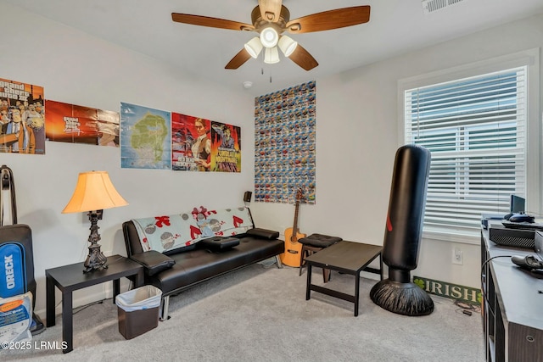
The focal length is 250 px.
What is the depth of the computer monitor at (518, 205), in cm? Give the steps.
Edge pixels: (516, 195), (516, 213)
Real size: about 14.9 cm
Size in pixels = 213 - 195 = 18 px
Depth = focal length * real size / size in pixels = 250 * 14.9 / 18 = 206.9 cm
